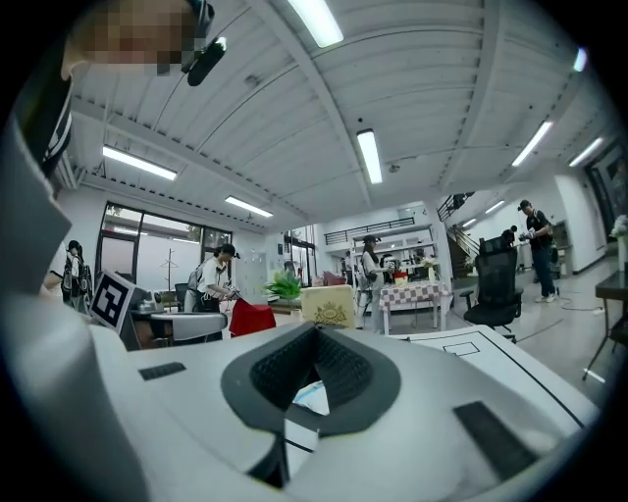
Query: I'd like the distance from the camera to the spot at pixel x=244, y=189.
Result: 9 ft.
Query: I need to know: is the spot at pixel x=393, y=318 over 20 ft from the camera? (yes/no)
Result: No.
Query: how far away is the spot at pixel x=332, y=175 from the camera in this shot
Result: 9 ft.
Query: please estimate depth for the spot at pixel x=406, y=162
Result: 8 ft.
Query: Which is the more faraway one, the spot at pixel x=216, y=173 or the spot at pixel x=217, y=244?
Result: The spot at pixel x=217, y=244.
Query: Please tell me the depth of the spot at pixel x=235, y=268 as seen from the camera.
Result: 14 ft.
